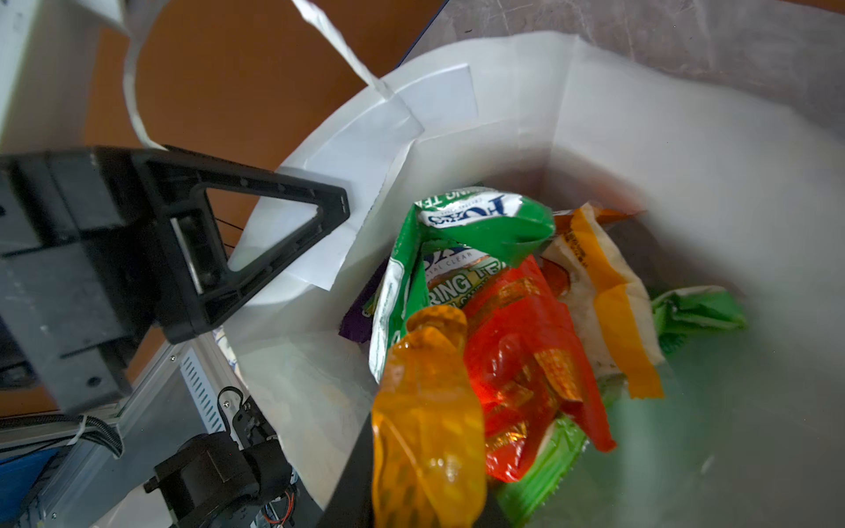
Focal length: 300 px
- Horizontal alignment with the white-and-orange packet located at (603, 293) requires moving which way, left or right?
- Right.
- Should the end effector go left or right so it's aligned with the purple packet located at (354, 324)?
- Left, I think.
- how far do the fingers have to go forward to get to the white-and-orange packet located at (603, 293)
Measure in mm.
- About 51 millimeters.
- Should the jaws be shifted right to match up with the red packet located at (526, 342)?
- yes
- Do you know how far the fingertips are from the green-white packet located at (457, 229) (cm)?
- About 7.2 centimeters from the green-white packet located at (457, 229).
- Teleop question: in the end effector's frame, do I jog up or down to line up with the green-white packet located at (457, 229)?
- For pointing at the green-white packet located at (457, 229), the required vertical shift in the gripper's own frame is up.
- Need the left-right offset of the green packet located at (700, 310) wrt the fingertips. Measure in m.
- Looks like 0.121 meters right.
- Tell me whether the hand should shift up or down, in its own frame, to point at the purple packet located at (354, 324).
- To aim directly at the purple packet located at (354, 324), the end effector must shift, in its own frame, down.
